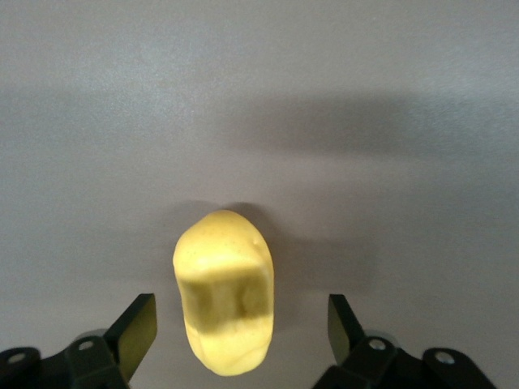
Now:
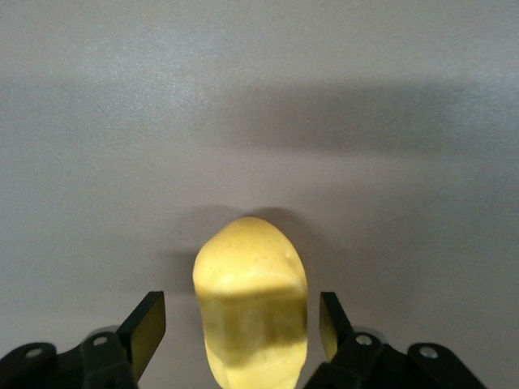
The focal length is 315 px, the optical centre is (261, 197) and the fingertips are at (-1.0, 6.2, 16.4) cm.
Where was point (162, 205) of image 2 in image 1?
[148, 201]
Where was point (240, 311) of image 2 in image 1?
[212, 288]
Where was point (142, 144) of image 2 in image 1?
[130, 147]
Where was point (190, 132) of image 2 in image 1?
[173, 136]
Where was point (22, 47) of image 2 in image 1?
[23, 61]
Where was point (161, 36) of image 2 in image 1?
[147, 53]
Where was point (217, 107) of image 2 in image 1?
[196, 114]
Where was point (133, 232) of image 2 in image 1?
[122, 226]
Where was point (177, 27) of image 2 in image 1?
[160, 45]
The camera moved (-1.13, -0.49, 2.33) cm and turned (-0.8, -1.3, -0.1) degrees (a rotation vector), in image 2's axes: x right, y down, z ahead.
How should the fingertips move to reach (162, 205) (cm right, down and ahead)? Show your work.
Same point in image 1: (148, 201)
Lens distortion: small
With the camera's turn undone = (148, 201) rotated by (0.8, 1.3, 0.1) degrees = (156, 196)
Disparity in y = 196 - 205 = -9 px, too small to triangulate
Estimated depth ≈ 17.4 cm
Right of the camera = (x - centre x) * depth / focal length = (162 - 261) * 17.4 / 315 = -5.5 cm
Down from the camera = (y - centre y) * depth / focal length = (205 - 197) * 17.4 / 315 = 0.4 cm
Offset = (right, down, depth) - fingertips = (-5.5, 0.4, 17.4) - (-1.0, 6.2, 16.4) = (-4.5, -5.8, 1.0) cm
Between the fingers? no
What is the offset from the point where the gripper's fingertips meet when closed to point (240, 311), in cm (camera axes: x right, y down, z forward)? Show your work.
Same point in image 1: (212, 288)
Lens distortion: small
With the camera's turn undone = (212, 288) rotated by (0.8, 1.3, 0.1) degrees = (219, 283)
Disparity in y = 283 - 311 = -28 px
Pixels from centre = 283 - 197 = 86 px
Depth = (focal length * move down - pixels from centre * move ahead) / disparity = (315 * (-0.49) - 86 * 2.33) / (-28) = (-154.35 - 200.38) / (-28) = -354.73 / (-28) = 12.7 cm
Right of the camera = (x - centre x) * depth / focal length = (240 - 261) * 12.7 / 315 = -0.8 cm
Down from the camera = (y - centre y) * depth / focal length = (311 - 197) * 12.7 / 315 = 4.6 cm
Offset = (right, down, depth) - fingertips = (-0.8, 4.6, 12.7) - (-1.0, 6.2, 16.4) = (0.2, -1.6, -3.7) cm
Between the fingers? no
